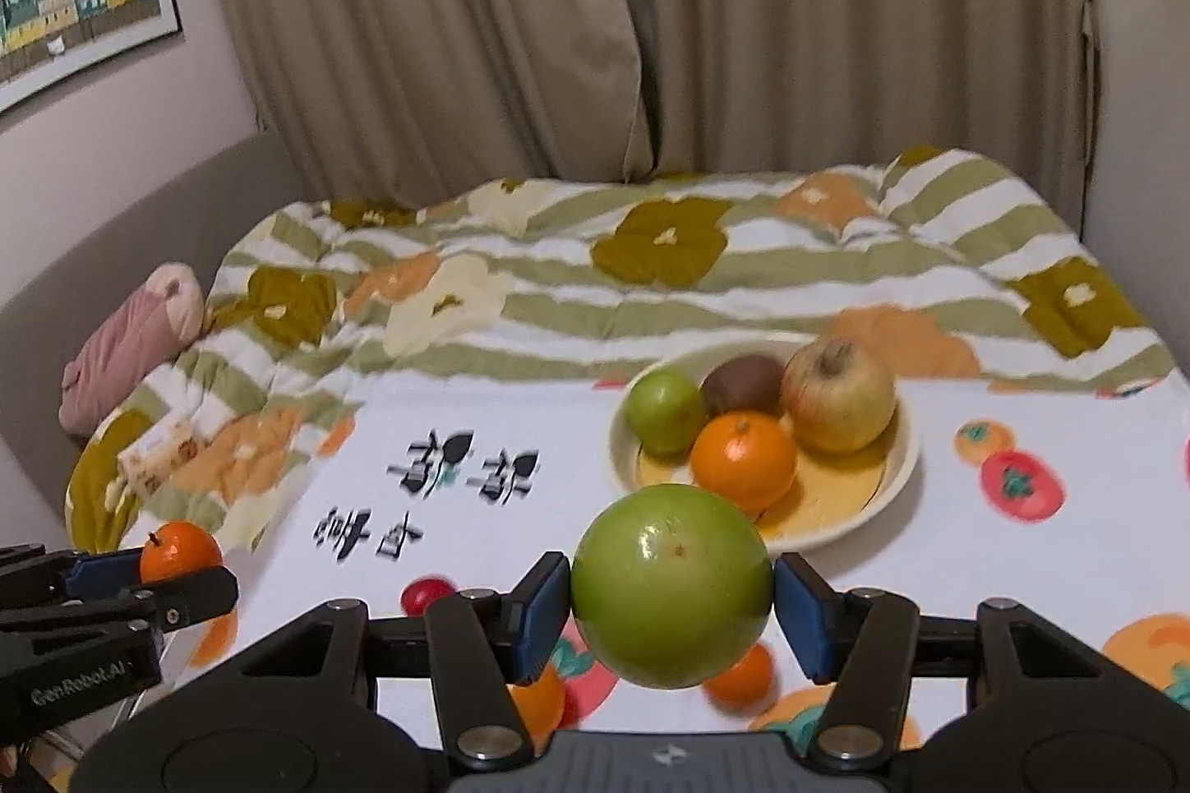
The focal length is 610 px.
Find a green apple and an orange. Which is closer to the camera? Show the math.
Green apple: pixel (668, 572), depth ~ 12.1 cm
Orange: pixel (741, 457), depth ~ 33.7 cm
Compare the depths: 12.1 < 33.7
Closer to the camera: green apple
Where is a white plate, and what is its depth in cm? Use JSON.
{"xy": [623, 445], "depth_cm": 39.5}
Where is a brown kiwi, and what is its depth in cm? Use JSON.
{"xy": [746, 383], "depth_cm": 40.1}
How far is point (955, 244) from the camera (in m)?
0.960
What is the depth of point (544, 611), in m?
0.112
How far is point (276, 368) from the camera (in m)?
0.952
